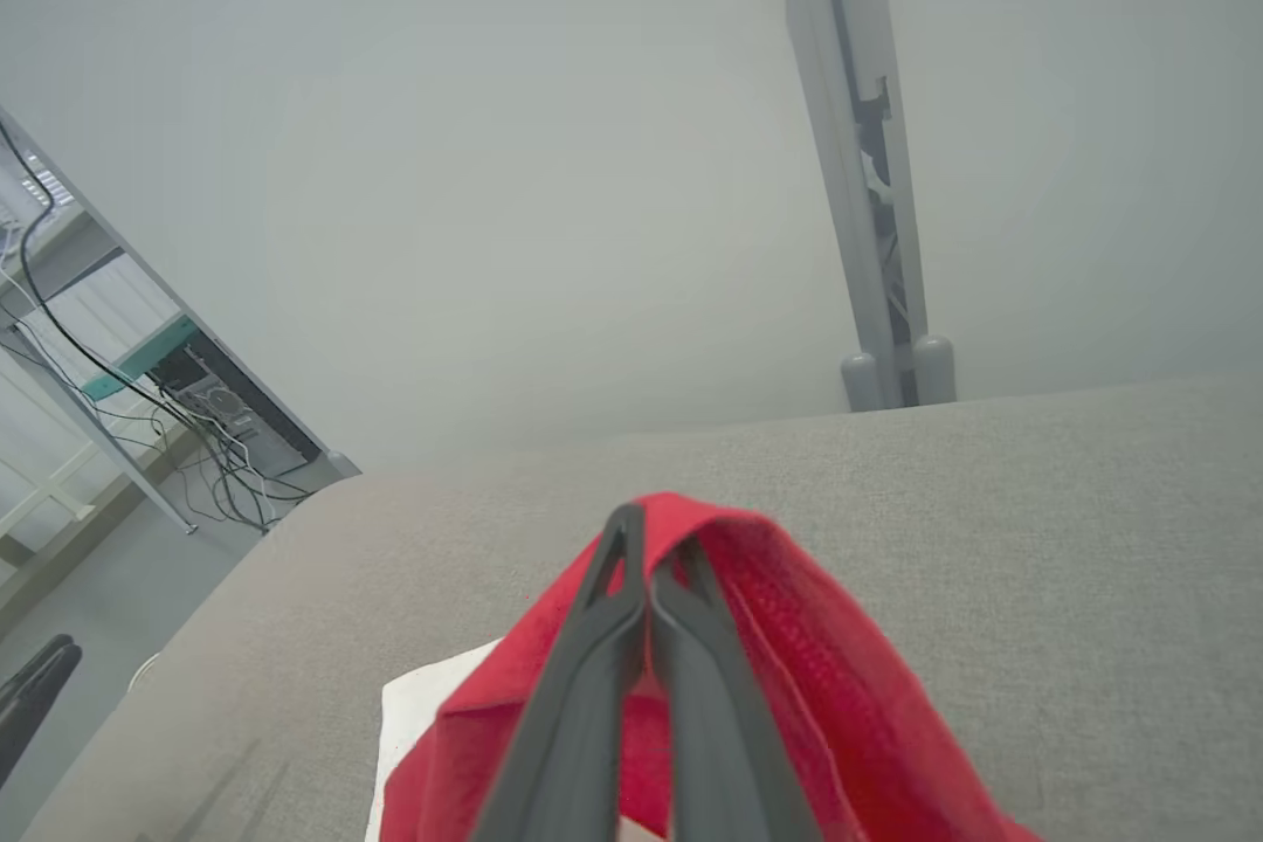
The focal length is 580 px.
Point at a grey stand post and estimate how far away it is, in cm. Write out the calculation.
Pixel: (56, 387)
Opposite edges: (4, 331), (194, 531)
Size in the image = sqrt((194 - 4)^2 + (531 - 331)^2) = 276 px
Real size: about 70.5 cm
Distance = focal length * real size / size in the image = 580 * 70.5 / 276 = 148.2 cm
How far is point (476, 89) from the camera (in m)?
0.566
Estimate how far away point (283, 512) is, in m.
1.664
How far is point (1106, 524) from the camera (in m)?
0.265
